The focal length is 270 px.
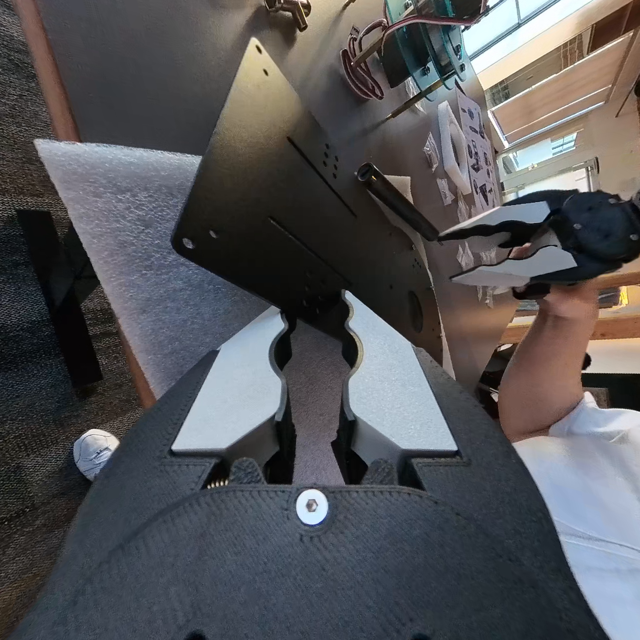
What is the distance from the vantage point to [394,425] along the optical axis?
6.9 cm

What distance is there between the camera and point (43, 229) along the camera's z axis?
2.737 ft

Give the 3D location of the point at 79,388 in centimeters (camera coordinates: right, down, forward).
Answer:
(-77.1, 21.8, 86.0)

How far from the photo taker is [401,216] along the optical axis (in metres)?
0.27

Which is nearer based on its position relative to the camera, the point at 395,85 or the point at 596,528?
the point at 596,528

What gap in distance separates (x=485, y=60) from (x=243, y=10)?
694.4cm

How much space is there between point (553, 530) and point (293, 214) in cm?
13.4

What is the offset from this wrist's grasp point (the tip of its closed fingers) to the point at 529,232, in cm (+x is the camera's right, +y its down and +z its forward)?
(21.1, -7.4, 11.7)

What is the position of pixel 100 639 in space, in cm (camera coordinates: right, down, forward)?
(-3.0, 4.4, 3.7)

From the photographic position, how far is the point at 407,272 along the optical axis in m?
0.25

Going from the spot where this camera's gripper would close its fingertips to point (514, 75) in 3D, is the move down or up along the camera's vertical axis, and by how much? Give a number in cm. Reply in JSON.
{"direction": "up", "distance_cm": 437.9}

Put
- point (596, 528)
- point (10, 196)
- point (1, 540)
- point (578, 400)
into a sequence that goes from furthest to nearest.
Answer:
1. point (10, 196)
2. point (1, 540)
3. point (578, 400)
4. point (596, 528)

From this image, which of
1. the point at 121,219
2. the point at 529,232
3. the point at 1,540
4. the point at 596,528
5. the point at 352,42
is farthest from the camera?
the point at 1,540

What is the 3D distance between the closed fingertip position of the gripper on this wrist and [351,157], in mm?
151

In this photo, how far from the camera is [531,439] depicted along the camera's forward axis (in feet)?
1.08

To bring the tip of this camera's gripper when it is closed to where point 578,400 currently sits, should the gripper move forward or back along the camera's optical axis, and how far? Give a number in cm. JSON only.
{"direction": "forward", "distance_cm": 19.5}

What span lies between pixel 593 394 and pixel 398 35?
559.8 cm

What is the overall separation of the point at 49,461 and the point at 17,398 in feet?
0.68

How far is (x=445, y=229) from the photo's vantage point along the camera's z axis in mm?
412

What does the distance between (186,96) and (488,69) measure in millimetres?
6883

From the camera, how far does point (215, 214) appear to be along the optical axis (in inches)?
3.87

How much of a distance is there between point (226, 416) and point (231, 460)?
1.2 cm

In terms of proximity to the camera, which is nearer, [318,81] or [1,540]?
[318,81]

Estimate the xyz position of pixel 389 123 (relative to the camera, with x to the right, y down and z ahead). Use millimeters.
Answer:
(79, -222, 302)

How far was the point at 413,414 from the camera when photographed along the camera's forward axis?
0.07 m

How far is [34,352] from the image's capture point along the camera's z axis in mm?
798

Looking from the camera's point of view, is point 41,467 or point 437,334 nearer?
point 437,334
